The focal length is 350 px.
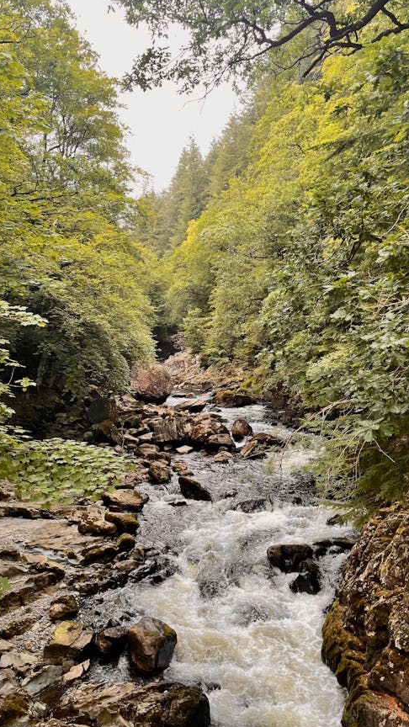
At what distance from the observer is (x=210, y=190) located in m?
34.8

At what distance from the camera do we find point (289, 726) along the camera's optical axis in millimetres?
3355

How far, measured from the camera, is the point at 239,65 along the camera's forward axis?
18.9ft

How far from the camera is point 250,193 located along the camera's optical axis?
18.4m

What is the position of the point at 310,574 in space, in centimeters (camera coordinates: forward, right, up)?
(518, 158, -314)

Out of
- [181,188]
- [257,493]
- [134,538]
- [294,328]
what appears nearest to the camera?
[294,328]

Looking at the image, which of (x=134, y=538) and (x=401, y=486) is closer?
(x=401, y=486)

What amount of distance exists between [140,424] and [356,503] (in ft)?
31.1

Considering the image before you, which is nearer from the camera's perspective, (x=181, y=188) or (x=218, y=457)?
(x=218, y=457)

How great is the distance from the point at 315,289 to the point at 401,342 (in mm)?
2094

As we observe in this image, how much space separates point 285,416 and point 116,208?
9311 millimetres

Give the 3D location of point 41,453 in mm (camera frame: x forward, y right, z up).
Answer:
(3703, -1725, -959)

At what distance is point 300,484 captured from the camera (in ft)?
27.5

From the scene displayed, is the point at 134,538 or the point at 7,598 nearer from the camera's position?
the point at 7,598

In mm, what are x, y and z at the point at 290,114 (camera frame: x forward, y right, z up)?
(15425, 3817, 11039)

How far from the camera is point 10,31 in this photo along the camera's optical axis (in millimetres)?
4953

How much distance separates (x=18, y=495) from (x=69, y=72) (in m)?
13.9

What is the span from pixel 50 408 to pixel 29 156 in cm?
734

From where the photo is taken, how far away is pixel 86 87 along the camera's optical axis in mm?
12212

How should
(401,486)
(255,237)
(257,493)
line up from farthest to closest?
1. (255,237)
2. (257,493)
3. (401,486)

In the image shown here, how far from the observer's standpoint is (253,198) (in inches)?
684

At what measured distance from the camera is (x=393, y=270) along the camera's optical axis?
3303mm

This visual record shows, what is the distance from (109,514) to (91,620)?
2.40 metres
